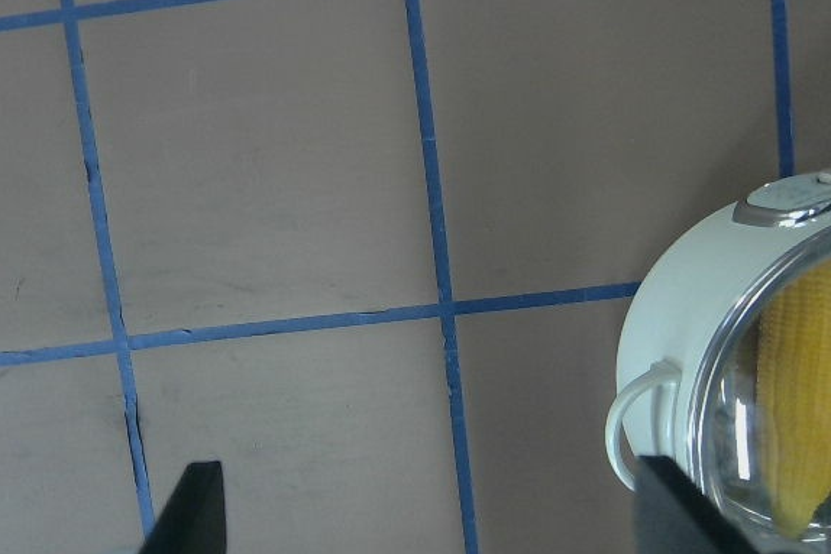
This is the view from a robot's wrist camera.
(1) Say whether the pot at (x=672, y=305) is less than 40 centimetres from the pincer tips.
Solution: Yep
